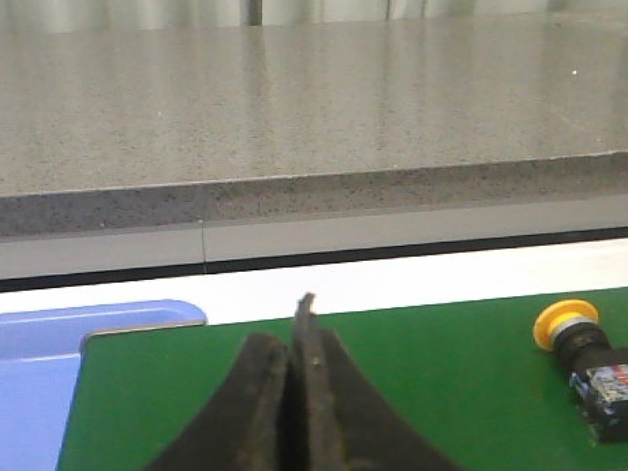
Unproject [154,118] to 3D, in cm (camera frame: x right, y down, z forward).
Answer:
(-17.3, -12.8, 72.0)

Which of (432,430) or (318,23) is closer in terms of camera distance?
(432,430)

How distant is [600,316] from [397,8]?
859 mm

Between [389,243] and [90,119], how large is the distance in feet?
1.14

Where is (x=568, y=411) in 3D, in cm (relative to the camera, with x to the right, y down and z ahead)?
(13.7, 9.4, 37.0)

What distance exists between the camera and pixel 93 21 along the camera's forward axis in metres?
1.12

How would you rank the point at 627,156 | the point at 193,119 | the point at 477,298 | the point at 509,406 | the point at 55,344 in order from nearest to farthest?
the point at 509,406 < the point at 55,344 < the point at 477,298 < the point at 627,156 < the point at 193,119

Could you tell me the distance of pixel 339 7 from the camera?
116.1cm

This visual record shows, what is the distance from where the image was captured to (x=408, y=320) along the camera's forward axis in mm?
442

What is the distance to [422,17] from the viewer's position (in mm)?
1189

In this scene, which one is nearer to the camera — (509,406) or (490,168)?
(509,406)

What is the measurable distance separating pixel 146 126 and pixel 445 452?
0.48 metres

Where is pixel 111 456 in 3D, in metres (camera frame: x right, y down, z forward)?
(-0.103, 0.112, 0.340)

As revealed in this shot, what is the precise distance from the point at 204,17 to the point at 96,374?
88.5 cm

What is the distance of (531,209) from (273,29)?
64.2 cm

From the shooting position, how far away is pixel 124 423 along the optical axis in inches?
14.16

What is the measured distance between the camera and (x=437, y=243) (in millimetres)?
655

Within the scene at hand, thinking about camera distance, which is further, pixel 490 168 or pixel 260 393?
pixel 490 168

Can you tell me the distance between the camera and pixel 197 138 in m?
0.67

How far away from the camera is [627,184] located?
0.65 m

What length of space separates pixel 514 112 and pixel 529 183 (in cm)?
14.2

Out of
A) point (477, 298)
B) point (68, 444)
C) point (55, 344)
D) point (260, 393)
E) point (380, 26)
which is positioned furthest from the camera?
point (380, 26)

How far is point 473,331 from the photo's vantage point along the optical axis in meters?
0.43
